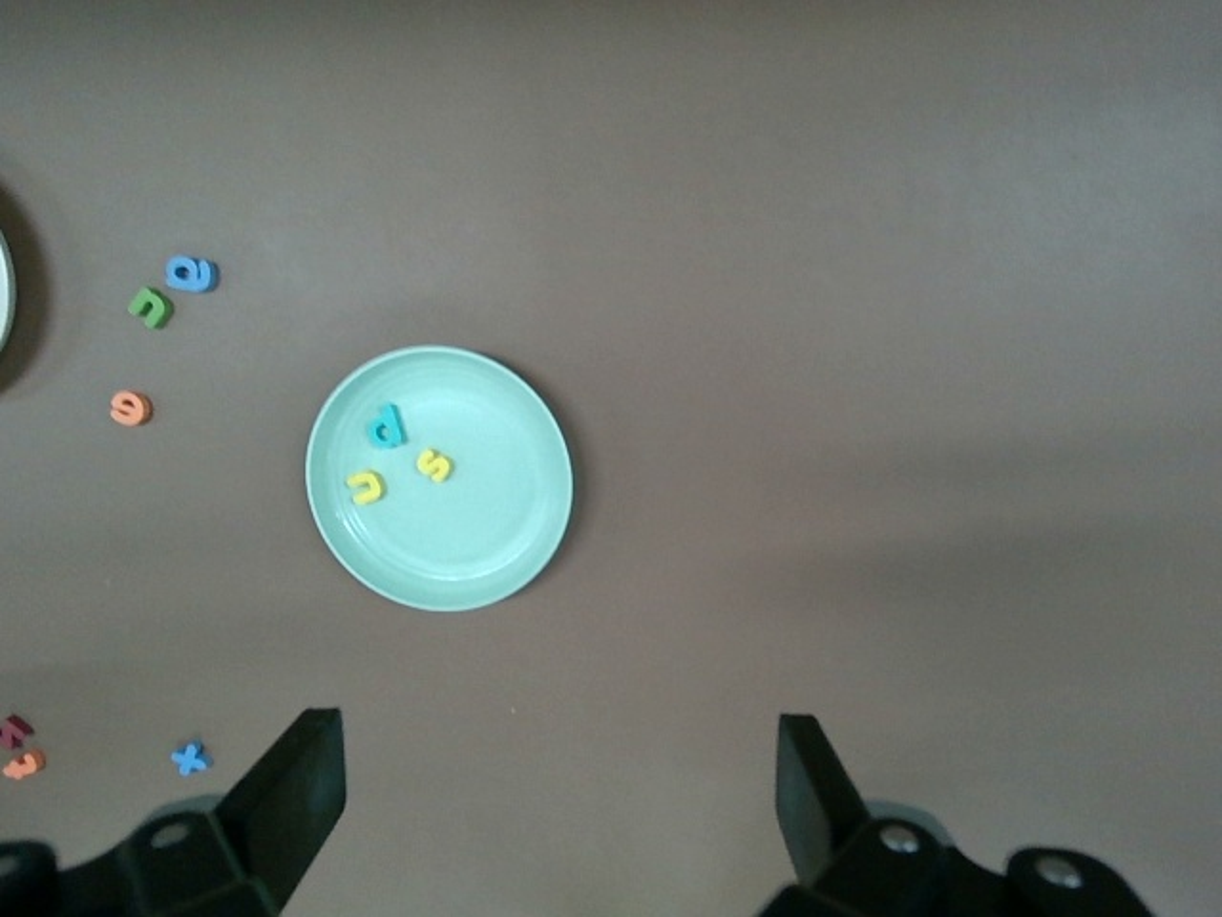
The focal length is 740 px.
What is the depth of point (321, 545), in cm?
58.3
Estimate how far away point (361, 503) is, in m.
0.565
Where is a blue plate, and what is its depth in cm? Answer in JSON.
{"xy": [461, 543], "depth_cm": 57.0}
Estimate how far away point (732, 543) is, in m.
0.567
